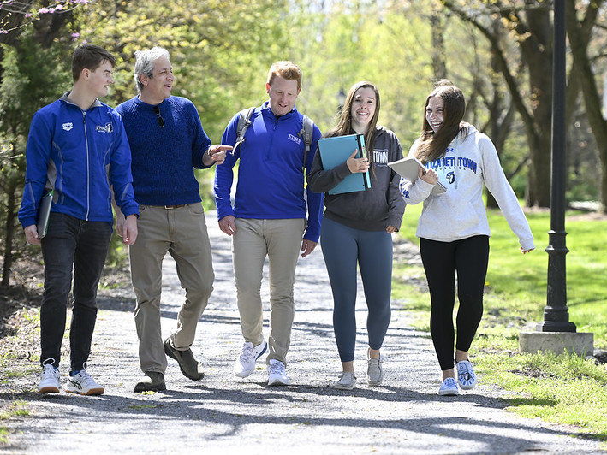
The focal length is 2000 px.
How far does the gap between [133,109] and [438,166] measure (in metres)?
1.98

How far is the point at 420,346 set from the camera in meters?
17.8

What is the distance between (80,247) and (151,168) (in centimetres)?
81

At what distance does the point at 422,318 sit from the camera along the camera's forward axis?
2200cm

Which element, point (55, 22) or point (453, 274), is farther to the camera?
point (55, 22)

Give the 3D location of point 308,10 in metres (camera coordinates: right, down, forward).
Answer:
(0.15, -6.20, 57.06)

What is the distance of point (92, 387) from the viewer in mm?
12092

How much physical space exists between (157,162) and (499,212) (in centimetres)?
5187

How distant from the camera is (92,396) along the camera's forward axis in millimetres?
12014

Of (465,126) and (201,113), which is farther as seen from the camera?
(201,113)

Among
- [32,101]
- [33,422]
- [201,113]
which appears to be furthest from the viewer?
[201,113]

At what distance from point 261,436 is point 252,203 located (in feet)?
11.4

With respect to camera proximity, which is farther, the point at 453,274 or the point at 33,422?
the point at 453,274

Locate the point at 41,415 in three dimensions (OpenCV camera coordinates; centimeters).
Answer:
(-139, 100, 1061)

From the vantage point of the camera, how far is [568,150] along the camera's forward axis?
233ft

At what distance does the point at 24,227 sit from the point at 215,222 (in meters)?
45.8

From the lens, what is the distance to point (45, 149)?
11.8 m

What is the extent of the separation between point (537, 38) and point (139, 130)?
44.4 m

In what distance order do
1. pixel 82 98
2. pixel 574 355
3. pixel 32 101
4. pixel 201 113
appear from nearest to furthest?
pixel 82 98, pixel 574 355, pixel 32 101, pixel 201 113

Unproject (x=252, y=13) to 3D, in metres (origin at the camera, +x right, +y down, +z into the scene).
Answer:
(-1.07, -4.56, 42.50)

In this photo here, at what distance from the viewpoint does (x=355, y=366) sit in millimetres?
15438

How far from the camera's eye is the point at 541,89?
56510 millimetres

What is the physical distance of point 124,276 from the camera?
95.0 ft
